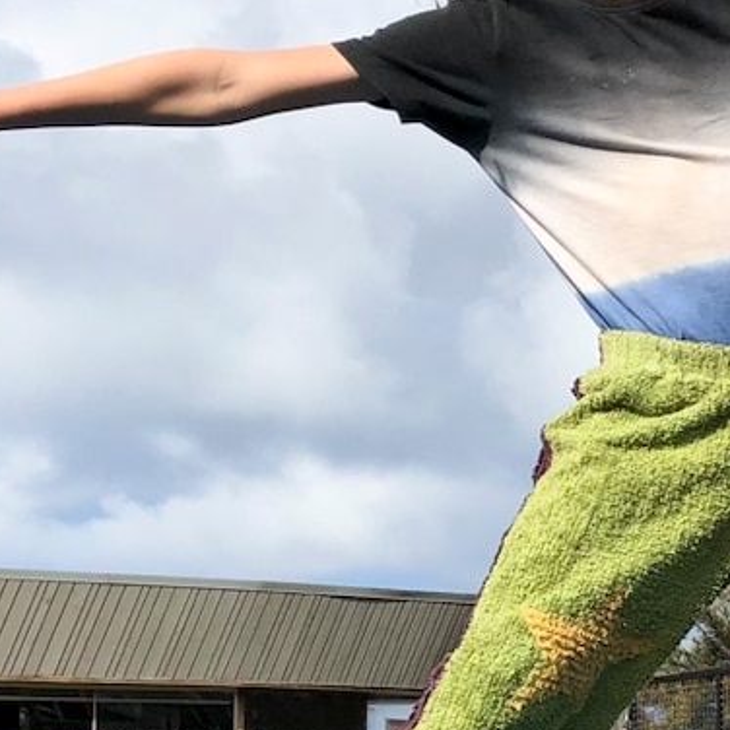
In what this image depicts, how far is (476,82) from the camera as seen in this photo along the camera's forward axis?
293cm

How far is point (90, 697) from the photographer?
2143 cm

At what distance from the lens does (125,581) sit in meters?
21.3

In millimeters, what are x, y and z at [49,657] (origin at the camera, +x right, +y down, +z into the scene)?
(-2940, 2734, 21006)

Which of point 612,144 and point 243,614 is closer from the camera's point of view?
point 612,144

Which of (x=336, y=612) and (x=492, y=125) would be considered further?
(x=336, y=612)

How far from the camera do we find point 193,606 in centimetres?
2161

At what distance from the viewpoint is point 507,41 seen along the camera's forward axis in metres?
2.92

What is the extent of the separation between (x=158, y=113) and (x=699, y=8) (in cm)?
73

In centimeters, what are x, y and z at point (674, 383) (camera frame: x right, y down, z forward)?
(38, 2, 270)

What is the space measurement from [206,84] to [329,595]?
19.5m

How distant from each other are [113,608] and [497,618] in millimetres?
18793

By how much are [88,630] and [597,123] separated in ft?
61.4

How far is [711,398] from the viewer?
8.80 ft

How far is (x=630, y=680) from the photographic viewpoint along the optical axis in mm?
2827

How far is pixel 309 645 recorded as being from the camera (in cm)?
2210

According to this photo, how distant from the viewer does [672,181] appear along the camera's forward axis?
2827 millimetres

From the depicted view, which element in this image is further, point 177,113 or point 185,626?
point 185,626

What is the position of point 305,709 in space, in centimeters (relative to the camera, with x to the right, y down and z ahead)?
(-59, 347, 2241)

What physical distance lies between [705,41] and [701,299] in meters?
0.37

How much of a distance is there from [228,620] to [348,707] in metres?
1.78
